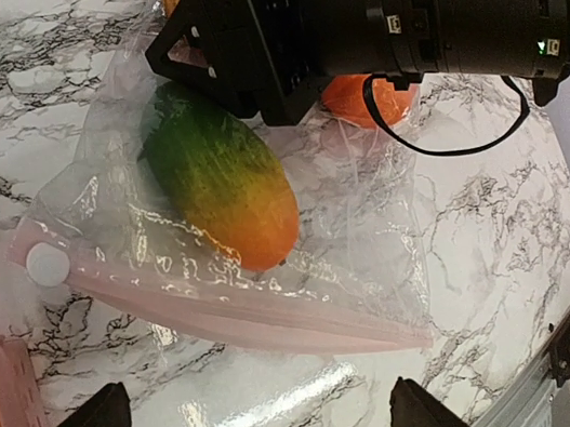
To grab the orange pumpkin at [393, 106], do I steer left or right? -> Right.
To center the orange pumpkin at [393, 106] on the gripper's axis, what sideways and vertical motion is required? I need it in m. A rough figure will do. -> 0.10 meters right; 0.06 meters up.
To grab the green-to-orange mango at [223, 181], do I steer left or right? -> Left.
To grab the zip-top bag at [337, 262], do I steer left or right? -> Right.
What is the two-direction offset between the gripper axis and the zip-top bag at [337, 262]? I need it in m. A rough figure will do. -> 0.05 meters right; 0.04 meters down.
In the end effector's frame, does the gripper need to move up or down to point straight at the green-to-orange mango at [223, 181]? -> Up.
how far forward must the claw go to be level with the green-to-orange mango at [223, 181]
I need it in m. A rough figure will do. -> Around 0.11 meters.
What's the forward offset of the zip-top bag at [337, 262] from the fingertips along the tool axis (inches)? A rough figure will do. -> Around 6 inches.
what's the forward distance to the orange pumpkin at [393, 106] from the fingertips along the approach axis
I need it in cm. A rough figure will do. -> Around 20 centimeters.
